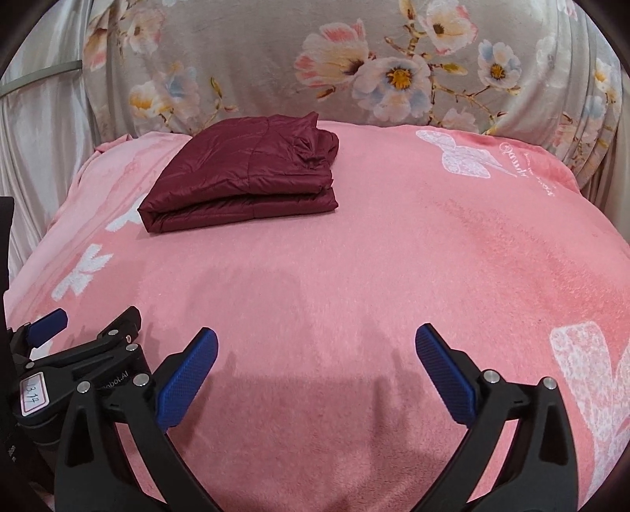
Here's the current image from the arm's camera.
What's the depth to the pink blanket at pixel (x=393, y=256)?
Around 217 millimetres.
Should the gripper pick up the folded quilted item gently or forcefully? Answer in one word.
Gently
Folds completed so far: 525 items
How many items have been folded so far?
525 items
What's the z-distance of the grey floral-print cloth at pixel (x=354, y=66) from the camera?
That's 453 millimetres.
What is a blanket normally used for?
Keeping warm in bed
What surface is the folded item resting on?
It is resting on a soft pink blanket with white patterns.
